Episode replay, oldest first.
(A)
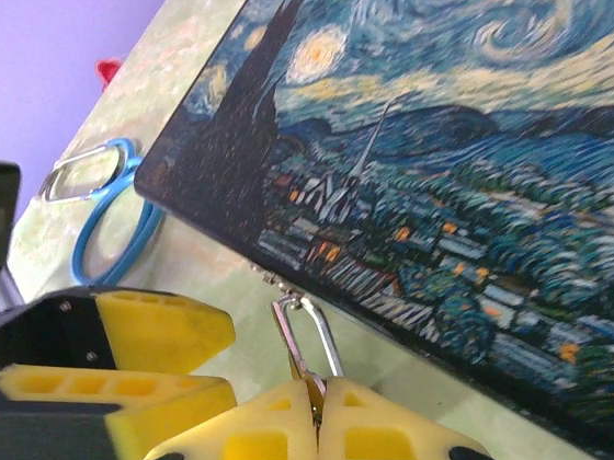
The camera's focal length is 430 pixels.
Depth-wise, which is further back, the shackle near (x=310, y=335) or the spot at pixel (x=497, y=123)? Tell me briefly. The shackle near (x=310, y=335) is the farther one.
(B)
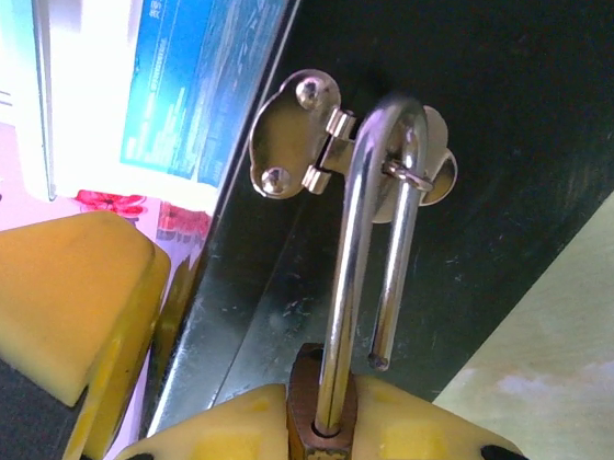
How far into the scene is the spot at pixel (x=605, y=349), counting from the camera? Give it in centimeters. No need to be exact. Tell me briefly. 9 centimetres or so.
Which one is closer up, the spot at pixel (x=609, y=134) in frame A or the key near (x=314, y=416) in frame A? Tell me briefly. The key near (x=314, y=416) in frame A.
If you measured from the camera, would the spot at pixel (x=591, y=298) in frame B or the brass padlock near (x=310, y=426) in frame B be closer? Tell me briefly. The brass padlock near (x=310, y=426) in frame B, I think.
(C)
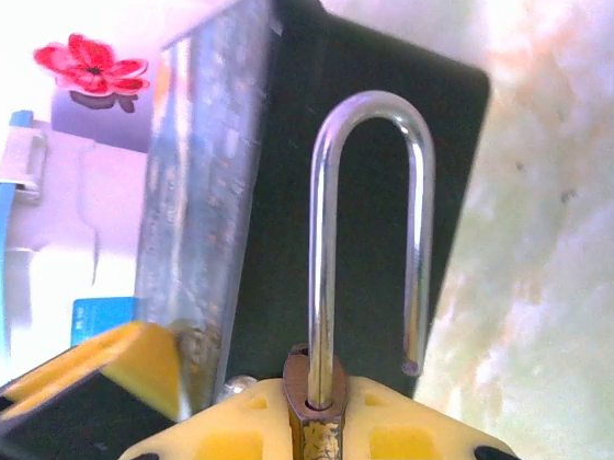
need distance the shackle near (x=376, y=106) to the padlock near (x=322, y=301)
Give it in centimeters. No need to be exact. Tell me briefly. Just about 4 centimetres.
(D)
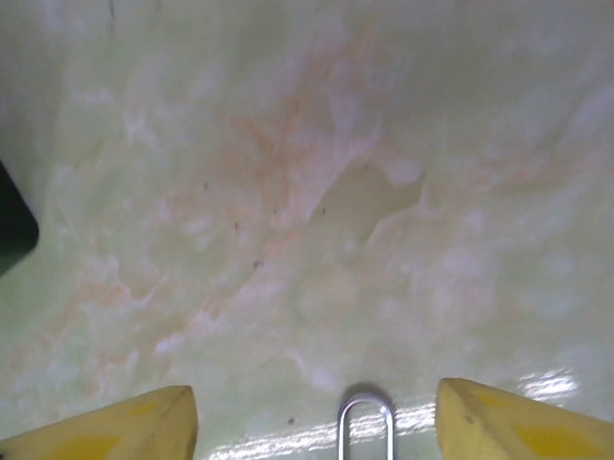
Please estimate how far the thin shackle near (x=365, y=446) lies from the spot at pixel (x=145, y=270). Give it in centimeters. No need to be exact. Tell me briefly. 13 centimetres
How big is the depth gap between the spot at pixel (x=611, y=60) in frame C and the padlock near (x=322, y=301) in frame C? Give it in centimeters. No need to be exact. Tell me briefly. The gap is 4 centimetres.
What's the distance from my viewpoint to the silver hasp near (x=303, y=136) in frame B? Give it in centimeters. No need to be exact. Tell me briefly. It's roughly 8 centimetres from the lens.
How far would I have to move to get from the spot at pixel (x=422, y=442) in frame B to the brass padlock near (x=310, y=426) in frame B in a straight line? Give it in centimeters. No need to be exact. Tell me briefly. approx 2 centimetres
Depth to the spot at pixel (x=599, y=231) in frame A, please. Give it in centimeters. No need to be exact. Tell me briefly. The spot at pixel (x=599, y=231) in frame A sits about 9 centimetres away.
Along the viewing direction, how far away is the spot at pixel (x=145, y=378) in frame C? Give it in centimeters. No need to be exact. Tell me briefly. It's roughly 15 centimetres from the lens.
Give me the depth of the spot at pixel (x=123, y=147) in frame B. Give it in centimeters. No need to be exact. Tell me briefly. Estimated at 31 centimetres.
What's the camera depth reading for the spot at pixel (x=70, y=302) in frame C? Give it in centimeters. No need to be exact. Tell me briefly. I'd say 36 centimetres.
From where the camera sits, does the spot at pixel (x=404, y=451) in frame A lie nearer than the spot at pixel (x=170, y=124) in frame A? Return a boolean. true
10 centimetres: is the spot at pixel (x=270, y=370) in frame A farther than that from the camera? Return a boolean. true
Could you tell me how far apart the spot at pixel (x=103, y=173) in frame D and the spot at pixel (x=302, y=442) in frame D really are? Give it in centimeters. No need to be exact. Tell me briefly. Looks like 15 centimetres.
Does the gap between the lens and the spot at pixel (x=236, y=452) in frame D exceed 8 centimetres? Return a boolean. true
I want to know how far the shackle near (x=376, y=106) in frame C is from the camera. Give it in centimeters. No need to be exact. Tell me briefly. The shackle near (x=376, y=106) in frame C sits about 8 centimetres away.
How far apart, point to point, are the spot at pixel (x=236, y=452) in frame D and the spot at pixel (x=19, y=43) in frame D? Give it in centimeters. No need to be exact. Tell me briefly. Straight line: 22 centimetres.
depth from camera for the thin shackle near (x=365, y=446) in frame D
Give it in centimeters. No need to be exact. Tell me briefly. I'd estimate 18 centimetres.
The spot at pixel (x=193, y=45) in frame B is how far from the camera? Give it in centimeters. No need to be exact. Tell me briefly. The depth is 25 centimetres.
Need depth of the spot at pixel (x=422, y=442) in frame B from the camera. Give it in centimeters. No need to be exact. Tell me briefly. Close to 7 centimetres.
